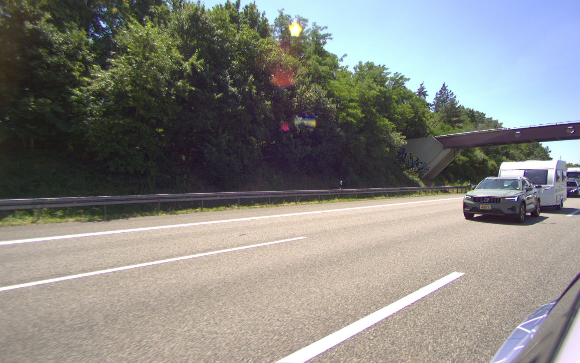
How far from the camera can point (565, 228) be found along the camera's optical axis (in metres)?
8.88

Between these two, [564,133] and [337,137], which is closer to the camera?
[337,137]

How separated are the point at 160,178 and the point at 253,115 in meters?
7.58

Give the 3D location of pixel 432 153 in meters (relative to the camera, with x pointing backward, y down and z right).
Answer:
(-37.58, -2.91, 18.30)

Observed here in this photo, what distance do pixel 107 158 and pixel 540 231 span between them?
1934cm

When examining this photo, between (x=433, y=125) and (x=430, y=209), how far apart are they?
3686 cm

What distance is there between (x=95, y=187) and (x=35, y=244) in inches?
345

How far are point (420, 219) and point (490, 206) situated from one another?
2.52m

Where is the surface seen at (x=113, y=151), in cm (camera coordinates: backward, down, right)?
(-1786, -150, -1027)

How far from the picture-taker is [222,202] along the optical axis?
17061 mm

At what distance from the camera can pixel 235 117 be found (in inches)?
775

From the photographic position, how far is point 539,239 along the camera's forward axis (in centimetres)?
728

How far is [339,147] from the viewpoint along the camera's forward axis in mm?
27258

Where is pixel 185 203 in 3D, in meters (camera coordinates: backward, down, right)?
(-16.03, 1.31, -5.36)

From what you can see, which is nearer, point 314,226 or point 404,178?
point 314,226

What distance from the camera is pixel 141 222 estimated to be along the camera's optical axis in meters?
9.85

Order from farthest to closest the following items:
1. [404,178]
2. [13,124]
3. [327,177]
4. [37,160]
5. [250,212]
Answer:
[404,178], [327,177], [37,160], [13,124], [250,212]

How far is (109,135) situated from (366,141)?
75.3 feet

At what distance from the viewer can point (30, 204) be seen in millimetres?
9879

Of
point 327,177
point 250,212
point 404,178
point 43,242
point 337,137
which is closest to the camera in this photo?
point 43,242

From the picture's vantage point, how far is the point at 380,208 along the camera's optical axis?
581 inches

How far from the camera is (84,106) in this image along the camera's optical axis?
573 inches
